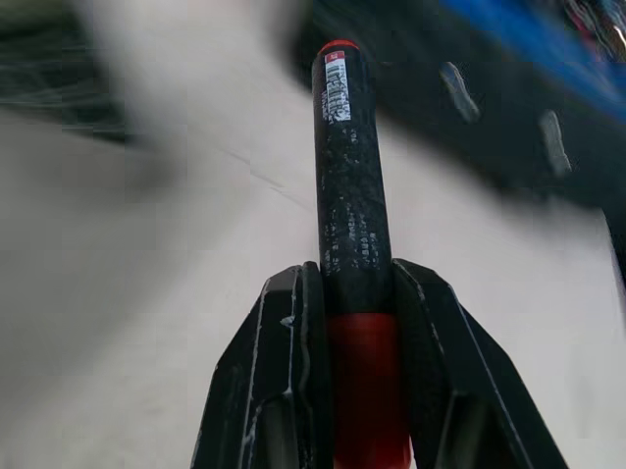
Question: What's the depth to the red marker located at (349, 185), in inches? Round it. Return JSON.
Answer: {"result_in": 4}

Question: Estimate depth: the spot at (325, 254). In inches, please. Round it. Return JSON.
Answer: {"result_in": 4}

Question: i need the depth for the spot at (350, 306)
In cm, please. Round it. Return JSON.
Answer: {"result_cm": 8}

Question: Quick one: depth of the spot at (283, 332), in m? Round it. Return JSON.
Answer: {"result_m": 0.07}

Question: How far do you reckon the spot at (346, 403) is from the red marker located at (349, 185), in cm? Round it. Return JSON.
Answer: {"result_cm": 5}

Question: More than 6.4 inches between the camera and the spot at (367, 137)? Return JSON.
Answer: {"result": false}

